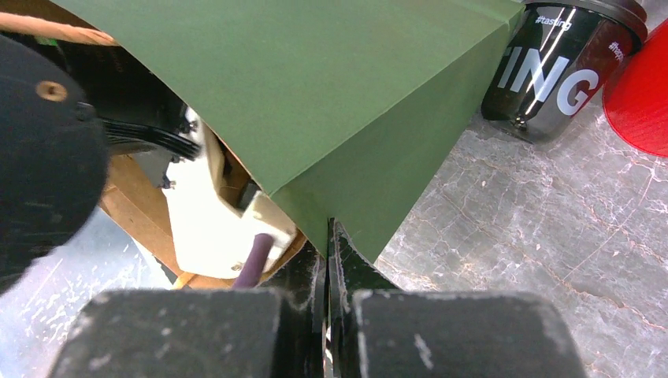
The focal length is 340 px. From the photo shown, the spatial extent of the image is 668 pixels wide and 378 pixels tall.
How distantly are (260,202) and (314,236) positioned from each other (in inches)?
1.55

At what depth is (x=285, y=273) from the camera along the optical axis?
0.088 m

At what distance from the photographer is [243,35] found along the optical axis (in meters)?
0.135

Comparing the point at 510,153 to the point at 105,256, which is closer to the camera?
the point at 510,153

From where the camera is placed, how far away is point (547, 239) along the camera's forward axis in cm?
30.2

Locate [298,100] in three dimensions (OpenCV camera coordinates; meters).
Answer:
(-0.012, -0.033, 0.124)

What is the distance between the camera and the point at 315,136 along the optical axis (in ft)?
0.381

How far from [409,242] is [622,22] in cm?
23.2

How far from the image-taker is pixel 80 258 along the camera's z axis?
47.8 cm

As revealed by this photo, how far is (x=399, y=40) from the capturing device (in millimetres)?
165

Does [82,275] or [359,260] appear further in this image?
[82,275]

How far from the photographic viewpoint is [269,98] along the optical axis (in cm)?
12.1

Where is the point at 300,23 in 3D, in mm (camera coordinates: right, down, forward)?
(-14, -73, 149)

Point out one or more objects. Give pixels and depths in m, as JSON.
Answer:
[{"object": "paper bag", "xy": [331, 102], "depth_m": 0.127}]

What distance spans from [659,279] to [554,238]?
8.0cm

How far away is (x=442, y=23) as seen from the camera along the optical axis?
0.188 meters

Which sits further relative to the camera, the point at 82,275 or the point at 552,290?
the point at 82,275

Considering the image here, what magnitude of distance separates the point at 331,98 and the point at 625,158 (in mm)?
294
